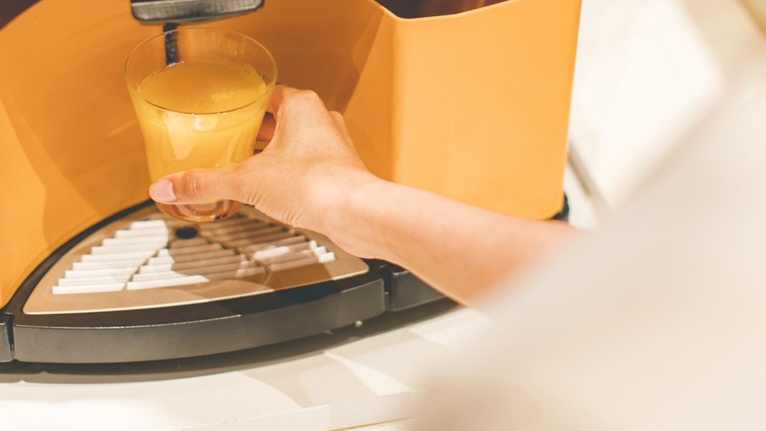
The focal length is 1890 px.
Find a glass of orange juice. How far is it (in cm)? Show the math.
Position in the image: (199, 104)
Edge pixels: (188, 220), (206, 27)
Apparent span = √((206 − 188)² + (220 − 27)²) = 194 px
Physical span ≈ 10.2 cm
Depth = focal length × physical span / apparent span = 1890 × 10.2 / 194 = 99.4 cm
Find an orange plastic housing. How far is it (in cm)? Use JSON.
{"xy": [76, 139], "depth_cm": 100.1}
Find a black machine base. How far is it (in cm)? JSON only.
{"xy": [113, 324], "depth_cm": 98.2}
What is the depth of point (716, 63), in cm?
132.8
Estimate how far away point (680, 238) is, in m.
0.640
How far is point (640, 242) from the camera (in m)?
0.644
